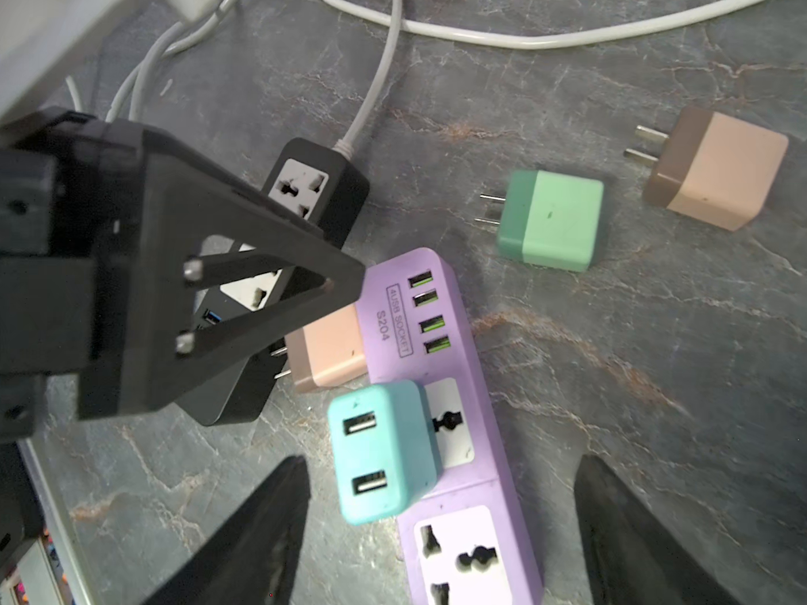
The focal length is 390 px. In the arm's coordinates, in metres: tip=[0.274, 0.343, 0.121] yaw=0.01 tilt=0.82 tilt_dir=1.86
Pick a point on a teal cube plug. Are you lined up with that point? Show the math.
Teal cube plug: pixel (382, 429)
Where the gripper would land if it went straight down: (486, 440)
Gap right in the image ~ -0.029 m
Gap up in the image ~ 0.007 m
Image right, in the arm's axes = (cos(yaw), sin(yaw)) = (cos(0.01), sin(0.01)) = (1.000, 0.010)
Image up, in the arm's axes = (-sin(yaw), cos(yaw)) = (-0.010, 1.000)
Move = gap right * image right + gap up * image up = -0.029 * (1.000, 0.010) + 0.007 * (-0.010, 1.000) = (-0.029, 0.007) m
Goal = tip + move = (0.274, 0.343) + (-0.029, 0.007) = (0.245, 0.350) m
Distance to move = sqrt((-0.029)**2 + 0.007**2) = 0.030 m
Lined up (within 0.02 m)? 0.030 >= 0.02, so no
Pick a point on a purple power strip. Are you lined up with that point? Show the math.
Purple power strip: pixel (470, 504)
Where the gripper would land if it went straight down: (486, 440)
Gap right in the image ~ -0.008 m
Gap up in the image ~ -0.023 m
Image right, in the arm's axes = (cos(yaw), sin(yaw)) = (cos(0.01), sin(0.01)) = (1.000, 0.010)
Image up, in the arm's axes = (-sin(yaw), cos(yaw)) = (-0.010, 1.000)
Move = gap right * image right + gap up * image up = -0.008 * (1.000, 0.010) + (-0.023) * (-0.010, 1.000) = (-0.008, -0.023) m
Goal = tip + move = (0.274, 0.343) + (-0.008, -0.023) = (0.266, 0.320) m
Distance to move = sqrt((-0.008)**2 + (-0.023)**2) = 0.024 m
Lined up (within 0.02 m)? 0.024 >= 0.02, so no
